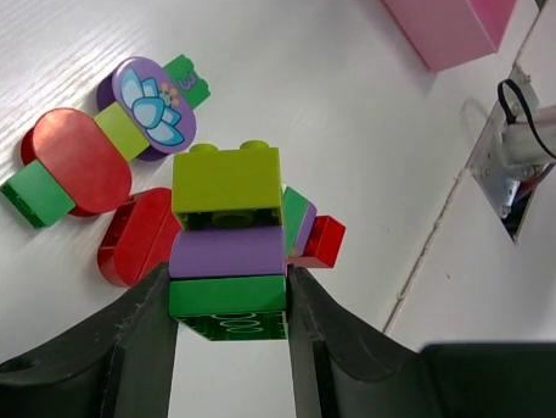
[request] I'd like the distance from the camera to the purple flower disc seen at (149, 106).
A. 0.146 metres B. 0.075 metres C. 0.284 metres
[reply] C
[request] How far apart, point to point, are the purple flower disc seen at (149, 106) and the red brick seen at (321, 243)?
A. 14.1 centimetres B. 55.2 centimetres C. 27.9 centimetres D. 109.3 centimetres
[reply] A
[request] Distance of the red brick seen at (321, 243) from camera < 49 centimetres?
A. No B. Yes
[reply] B
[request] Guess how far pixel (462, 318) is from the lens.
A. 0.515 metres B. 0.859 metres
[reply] A
